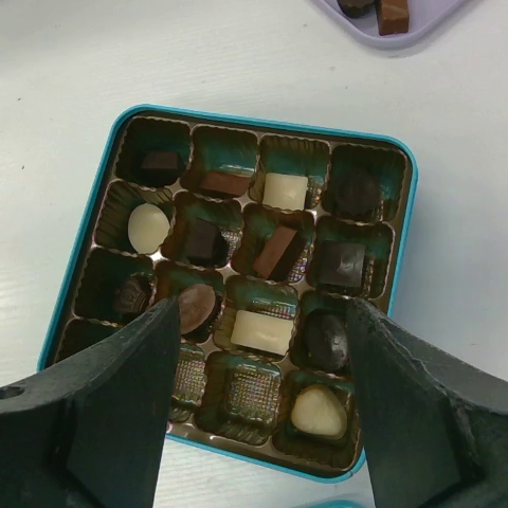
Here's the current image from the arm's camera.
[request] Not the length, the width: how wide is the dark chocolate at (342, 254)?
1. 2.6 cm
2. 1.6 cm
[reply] 1.
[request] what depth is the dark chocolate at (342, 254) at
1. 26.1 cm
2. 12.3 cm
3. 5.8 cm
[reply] 1.
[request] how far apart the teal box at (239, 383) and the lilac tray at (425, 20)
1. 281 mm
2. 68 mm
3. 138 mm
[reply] 1.
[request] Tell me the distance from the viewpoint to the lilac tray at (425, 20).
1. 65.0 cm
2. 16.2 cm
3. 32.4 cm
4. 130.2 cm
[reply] 3.
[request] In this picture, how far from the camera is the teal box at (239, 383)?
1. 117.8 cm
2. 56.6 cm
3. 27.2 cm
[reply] 3.
